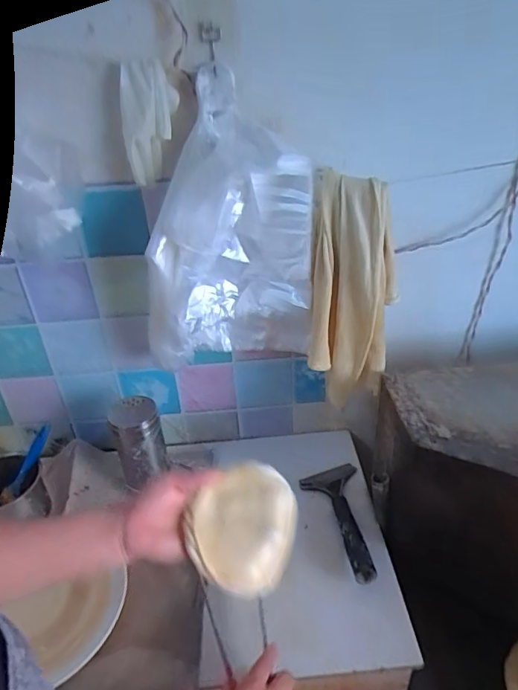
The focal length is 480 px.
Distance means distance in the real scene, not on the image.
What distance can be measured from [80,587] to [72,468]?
25.7cm

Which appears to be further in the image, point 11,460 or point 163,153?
point 11,460

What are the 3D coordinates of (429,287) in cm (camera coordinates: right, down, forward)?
(27.2, -9.2, 76.3)

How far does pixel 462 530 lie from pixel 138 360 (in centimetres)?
55.2

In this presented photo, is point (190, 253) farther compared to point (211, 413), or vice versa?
point (211, 413)

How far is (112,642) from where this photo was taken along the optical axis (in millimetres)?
617

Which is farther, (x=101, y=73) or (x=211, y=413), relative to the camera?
(x=211, y=413)

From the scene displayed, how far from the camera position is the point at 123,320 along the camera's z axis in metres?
0.771

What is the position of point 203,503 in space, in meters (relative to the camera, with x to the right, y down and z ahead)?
(-0.056, 0.160, 0.483)

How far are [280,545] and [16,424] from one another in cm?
63.2

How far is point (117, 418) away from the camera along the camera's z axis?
0.737 meters

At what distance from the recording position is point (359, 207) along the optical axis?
0.607m

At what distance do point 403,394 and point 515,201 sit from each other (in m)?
0.317

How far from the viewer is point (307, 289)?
0.677 meters

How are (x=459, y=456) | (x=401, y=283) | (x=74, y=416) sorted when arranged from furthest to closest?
(x=74, y=416) > (x=401, y=283) > (x=459, y=456)

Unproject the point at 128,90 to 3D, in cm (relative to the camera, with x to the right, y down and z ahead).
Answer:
(-16.3, -31.8, 59.8)

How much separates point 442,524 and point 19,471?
0.661 metres

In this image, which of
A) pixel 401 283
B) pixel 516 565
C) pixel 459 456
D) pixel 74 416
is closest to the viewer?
pixel 459 456

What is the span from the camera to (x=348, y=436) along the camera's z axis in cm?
90.8

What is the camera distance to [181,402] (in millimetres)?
866

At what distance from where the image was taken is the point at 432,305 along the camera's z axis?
0.786 m

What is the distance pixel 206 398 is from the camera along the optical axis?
0.863 metres

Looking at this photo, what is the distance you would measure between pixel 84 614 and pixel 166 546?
0.815 feet
